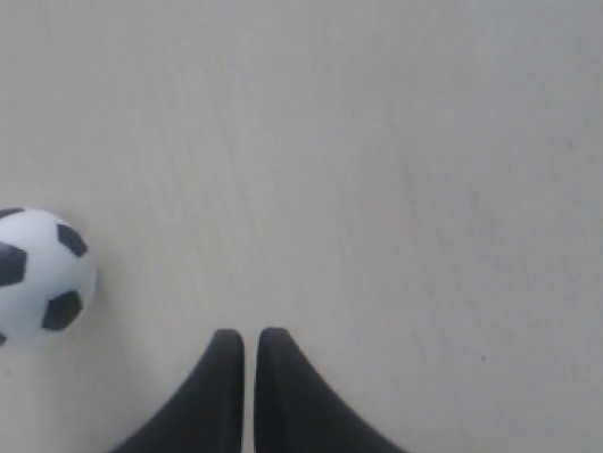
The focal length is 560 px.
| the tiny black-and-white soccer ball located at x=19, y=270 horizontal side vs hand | left |
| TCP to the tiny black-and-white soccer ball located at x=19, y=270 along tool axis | 1.7 cm |
